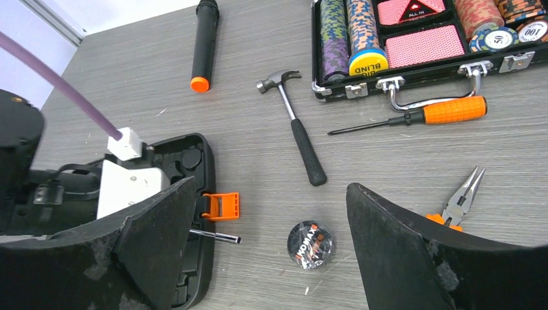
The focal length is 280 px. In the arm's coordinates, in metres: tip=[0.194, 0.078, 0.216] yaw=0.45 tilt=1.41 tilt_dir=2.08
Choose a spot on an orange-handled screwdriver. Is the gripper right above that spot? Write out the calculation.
Orange-handled screwdriver: pixel (463, 109)
Spot straight below the gripper: (337, 254)
Offset right in the picture ≈ 0.165 m
Offset up in the picture ≈ 0.147 m
Picture right, in the arm's axes = (cos(yaw), sin(yaw)) = (cos(0.45), sin(0.45)) = (0.900, 0.435)
Picture up, in the arm's axes = (-sin(yaw), cos(yaw)) = (-0.435, 0.900)
Move = offset right × picture right + offset up × picture up = 0.165 × (0.900, 0.435) + 0.147 × (-0.435, 0.900) = (0.085, 0.204) m
Target = tip + move = (0.194, 0.078) + (0.085, 0.204) = (0.279, 0.282) m
Distance to move = √(0.085² + 0.204²) = 0.221 m
Lined up (within 0.02 m)? 0.221 ≥ 0.02, so no
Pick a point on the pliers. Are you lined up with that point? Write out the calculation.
Pliers: pixel (459, 203)
Spot straight below the gripper: (337, 254)
Offset right in the picture ≈ 0.134 m
Offset up in the picture ≈ 0.040 m
Picture right, in the arm's axes = (cos(yaw), sin(yaw)) = (cos(0.45), sin(0.45)) = (0.900, 0.435)
Picture up, in the arm's axes = (-sin(yaw), cos(yaw)) = (-0.435, 0.900)
Move = offset right × picture right + offset up × picture up = 0.134 × (0.900, 0.435) + 0.040 × (-0.435, 0.900) = (0.103, 0.094) m
Target = tip + move = (0.194, 0.078) + (0.103, 0.094) = (0.297, 0.172) m
Distance to move = √(0.103² + 0.094²) = 0.139 m
Lined up (within 0.02 m)? 0.139 ≥ 0.02, so no
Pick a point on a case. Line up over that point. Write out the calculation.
Case: pixel (470, 66)
Spot straight below the gripper: (337, 254)
Offset right in the picture ≈ 0.186 m
Offset up in the picture ≈ 0.197 m
Picture right, in the arm's axes = (cos(yaw), sin(yaw)) = (cos(0.45), sin(0.45)) = (0.900, 0.435)
Picture up, in the arm's axes = (-sin(yaw), cos(yaw)) = (-0.435, 0.900)
Move = offset right × picture right + offset up × picture up = 0.186 × (0.900, 0.435) + 0.197 × (-0.435, 0.900) = (0.082, 0.258) m
Target = tip + move = (0.194, 0.078) + (0.082, 0.258) = (0.276, 0.336) m
Distance to move = √(0.082² + 0.258²) = 0.271 m
Lined up already (within 0.02 m)? 0.271 ≥ 0.02, so no
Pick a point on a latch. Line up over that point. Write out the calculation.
Latch: pixel (516, 62)
Spot straight below the gripper: (337, 254)
Offset right in the picture ≈ 0.233 m
Offset up in the picture ≈ 0.196 m
Picture right, in the arm's axes = (cos(yaw), sin(yaw)) = (cos(0.45), sin(0.45)) = (0.900, 0.435)
Picture up, in the arm's axes = (-sin(yaw), cos(yaw)) = (-0.435, 0.900)
Move = offset right × picture right + offset up × picture up = 0.233 × (0.900, 0.435) + 0.196 × (-0.435, 0.900) = (0.124, 0.278) m
Target = tip + move = (0.194, 0.078) + (0.124, 0.278) = (0.318, 0.356) m
Distance to move = √(0.124² + 0.278²) = 0.304 m
Lined up already (within 0.02 m)? 0.304 ≥ 0.02, so no
